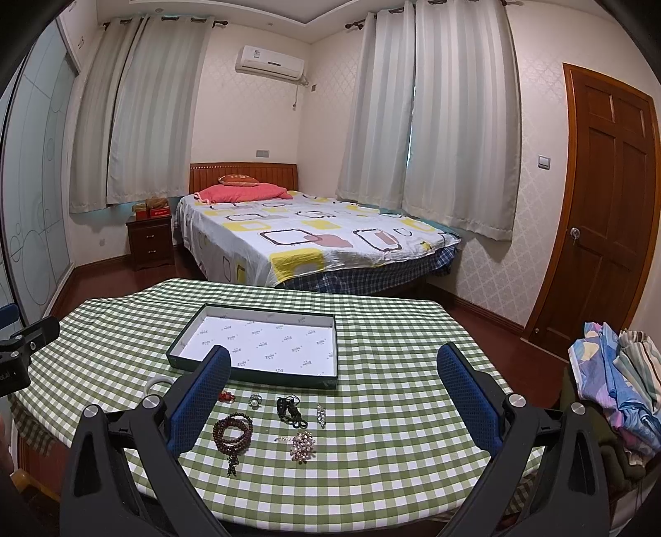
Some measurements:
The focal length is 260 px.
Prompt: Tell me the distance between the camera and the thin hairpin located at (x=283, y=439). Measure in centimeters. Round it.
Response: 31 cm.

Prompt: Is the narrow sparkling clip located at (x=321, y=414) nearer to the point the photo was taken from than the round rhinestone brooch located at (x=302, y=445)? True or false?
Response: False.

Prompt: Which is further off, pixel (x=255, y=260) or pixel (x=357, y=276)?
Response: Farther: pixel (x=357, y=276)

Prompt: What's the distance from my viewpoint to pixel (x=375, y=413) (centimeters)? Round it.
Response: Roughly 37 cm.

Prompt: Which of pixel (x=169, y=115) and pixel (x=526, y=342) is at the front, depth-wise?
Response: Pixel (x=526, y=342).

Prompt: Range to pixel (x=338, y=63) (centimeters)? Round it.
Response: It's about 225 cm away.

